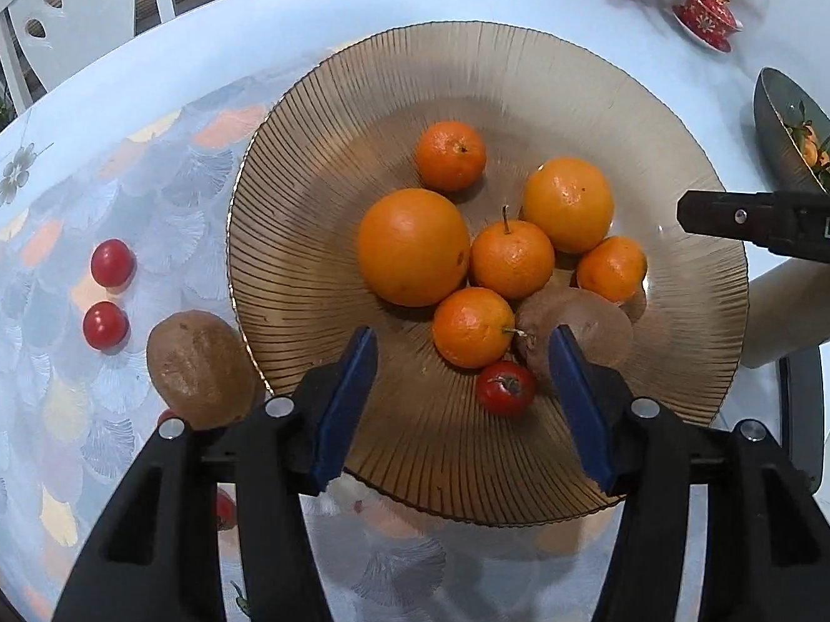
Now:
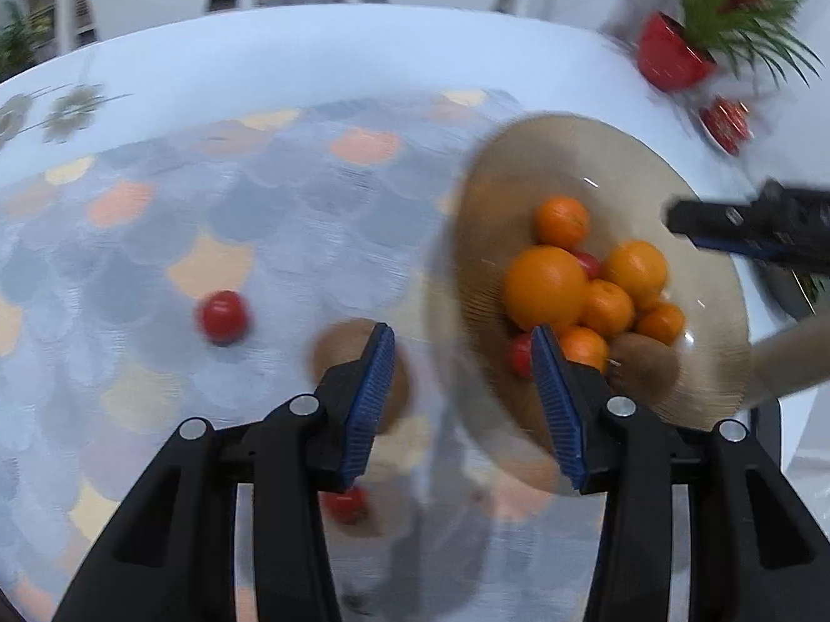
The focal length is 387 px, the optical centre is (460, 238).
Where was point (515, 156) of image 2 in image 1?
[367, 89]
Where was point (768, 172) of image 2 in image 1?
[770, 66]
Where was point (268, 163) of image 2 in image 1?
[142, 171]
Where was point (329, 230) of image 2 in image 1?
[189, 223]
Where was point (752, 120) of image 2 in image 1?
[736, 8]
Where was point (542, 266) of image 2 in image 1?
[384, 217]
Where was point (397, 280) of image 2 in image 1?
hidden
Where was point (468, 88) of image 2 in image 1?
[362, 34]
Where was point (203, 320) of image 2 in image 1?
[85, 333]
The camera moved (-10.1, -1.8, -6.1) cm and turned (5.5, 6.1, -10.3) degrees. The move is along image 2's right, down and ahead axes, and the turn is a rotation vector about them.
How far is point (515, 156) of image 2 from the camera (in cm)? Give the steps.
Same point in image 1: (367, 89)
Lens distortion: too large to triangulate
Depth by eye ≈ 27.2 cm
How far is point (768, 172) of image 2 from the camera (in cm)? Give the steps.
Same point in image 1: (770, 66)
Lens distortion: too large to triangulate
Depth by eye ≈ 56.4 cm
